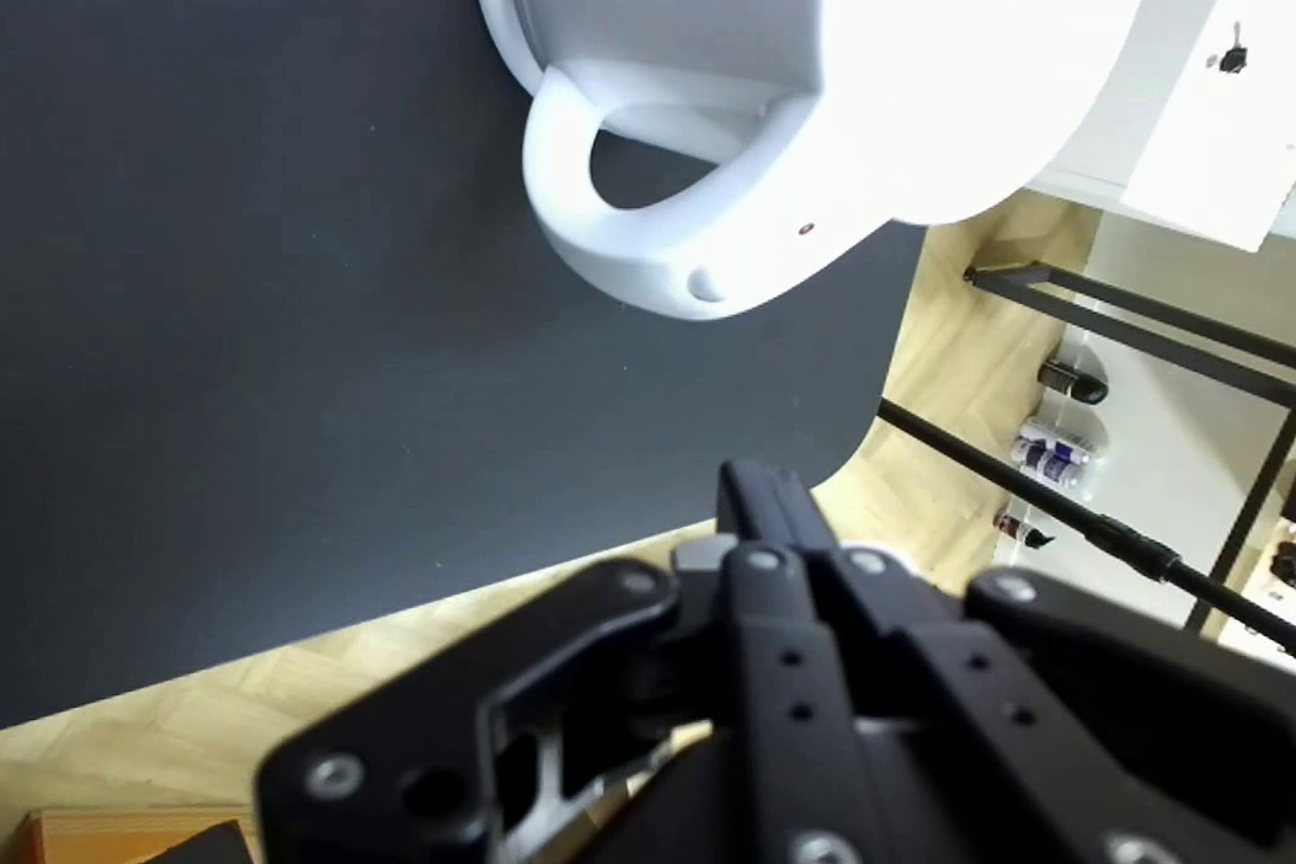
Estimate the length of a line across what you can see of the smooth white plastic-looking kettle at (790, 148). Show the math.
Actual size ≈ 16.5 cm
Opposite edges: (523, 148), (1060, 148)
Size in the image = 1060 − 523 = 537 px
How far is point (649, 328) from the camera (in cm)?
45.4
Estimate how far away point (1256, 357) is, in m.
1.617
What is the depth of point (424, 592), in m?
0.450
